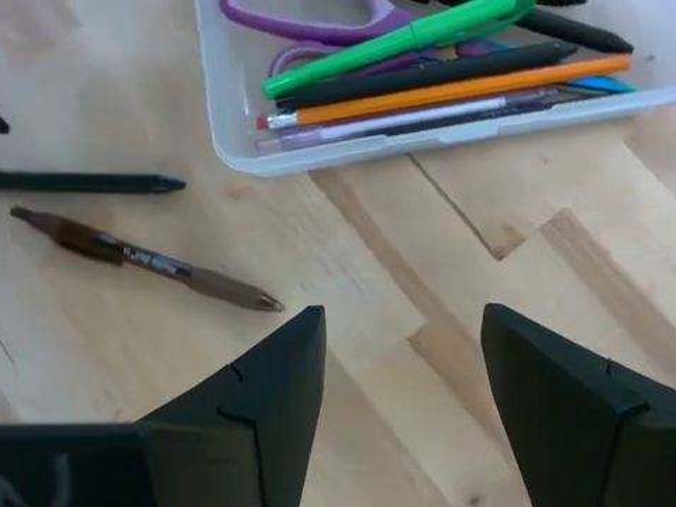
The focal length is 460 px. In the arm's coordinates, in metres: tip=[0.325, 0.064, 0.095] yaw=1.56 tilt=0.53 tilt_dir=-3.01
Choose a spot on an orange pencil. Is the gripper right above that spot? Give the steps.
Orange pencil: at (544, 76)
Spot straight below the gripper: (413, 330)
Error right in the image ≈ 0.064 m
Error up in the image ≈ 0.120 m
Image right, in the arm's axes = (cos(yaw), sin(yaw)) = (cos(1.56), sin(1.56)) = (0.011, 1.000)
Image up, in the arm's axes = (-sin(yaw), cos(yaw)) = (-1.000, 0.011)
Move = error right × image right + error up × image up = 0.064 × (0.011, 1.000) + 0.120 × (-1.000, 0.011) = (-0.119, 0.065) m
Goal = tip + move = (0.325, 0.064) + (-0.119, 0.065) = (0.206, 0.129) m
Length of the move = √((-0.119)² + 0.065²) = 0.136 m
Lined up (within 0.02 m)? 0.136 ≥ 0.02, so no
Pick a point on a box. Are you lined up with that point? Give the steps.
Box: at (659, 23)
Spot straight below the gripper: (413, 330)
Error right in the image ≈ 0.117 m
Error up in the image ≈ 0.143 m
Image right, in the arm's axes = (cos(yaw), sin(yaw)) = (cos(1.56), sin(1.56)) = (0.011, 1.000)
Image up, in the arm's axes = (-sin(yaw), cos(yaw)) = (-1.000, 0.011)
Move = error right × image right + error up × image up = 0.117 × (0.011, 1.000) + 0.143 × (-1.000, 0.011) = (-0.142, 0.119) m
Goal = tip + move = (0.325, 0.064) + (-0.142, 0.119) = (0.183, 0.183) m
Length of the move = √((-0.142)² + 0.119²) = 0.185 m
Lined up (within 0.02 m)? 0.185 ≥ 0.02, so no
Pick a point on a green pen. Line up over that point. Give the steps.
Green pen: at (437, 30)
Spot straight below the gripper: (413, 330)
Error right in the image ≈ 0.013 m
Error up in the image ≈ 0.137 m
Image right, in the arm's axes = (cos(yaw), sin(yaw)) = (cos(1.56), sin(1.56)) = (0.011, 1.000)
Image up, in the arm's axes = (-sin(yaw), cos(yaw)) = (-1.000, 0.011)
Move = error right × image right + error up × image up = 0.013 × (0.011, 1.000) + 0.137 × (-1.000, 0.011) = (-0.137, 0.015) m
Goal = tip + move = (0.325, 0.064) + (-0.137, 0.015) = (0.188, 0.079) m
Length of the move = √((-0.137)² + 0.015²) = 0.138 m
Lined up already (within 0.02 m)? 0.138 ≥ 0.02, so no
